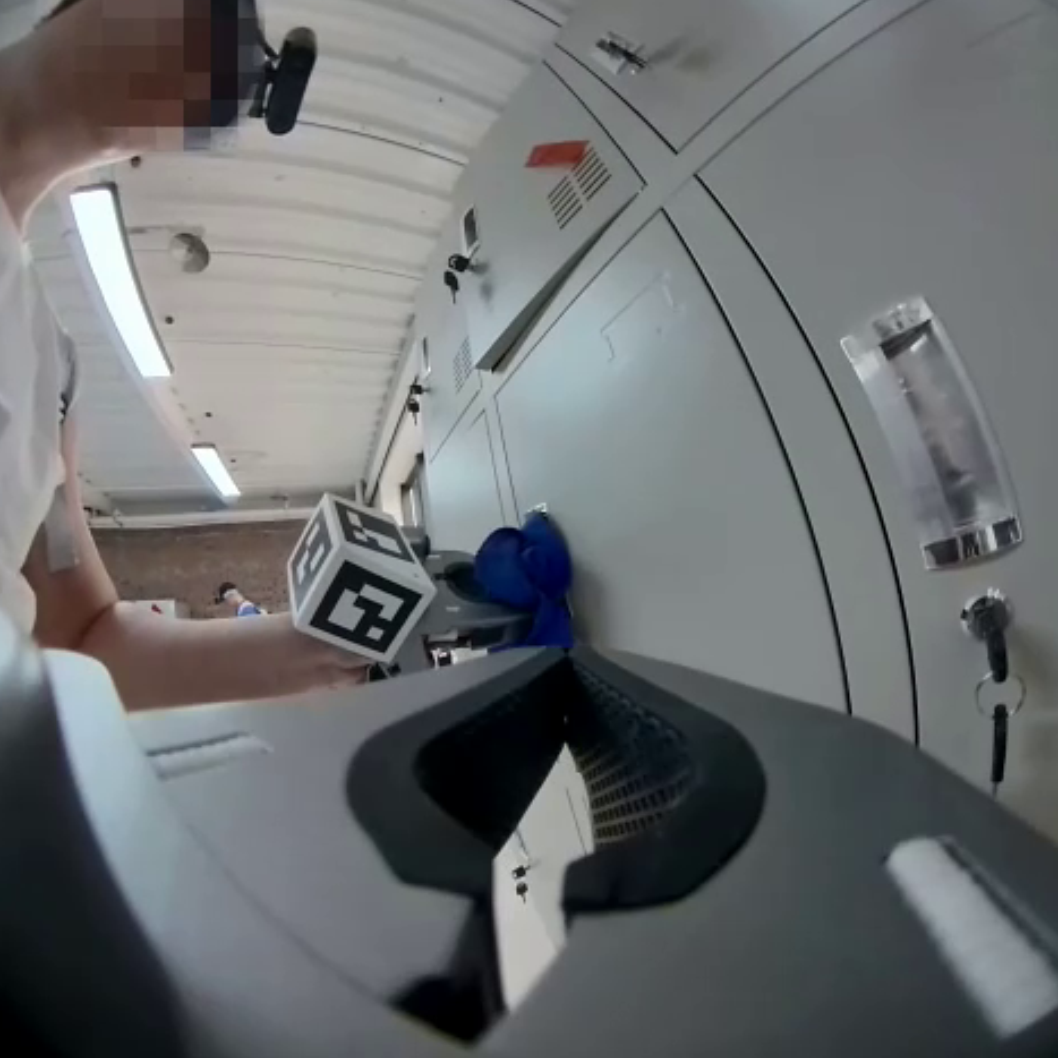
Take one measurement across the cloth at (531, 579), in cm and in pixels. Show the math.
Actual size ≈ 8.5 cm
Opposite edges: (469, 581), (571, 578)
Size in pixels = √((571 - 469)² + (581 - 578)²) = 102 px
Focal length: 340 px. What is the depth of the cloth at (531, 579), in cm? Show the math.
Depth = focal length · actual size / size in pixels = 340 · 8.5 / 102 = 28.3 cm
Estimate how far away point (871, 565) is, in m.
0.117
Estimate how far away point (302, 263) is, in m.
1.394
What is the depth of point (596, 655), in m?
0.096
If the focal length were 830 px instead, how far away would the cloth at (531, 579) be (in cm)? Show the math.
Depth = focal length · actual size / size in pixels = 830 · 8.5 / 102 = 69.2 cm
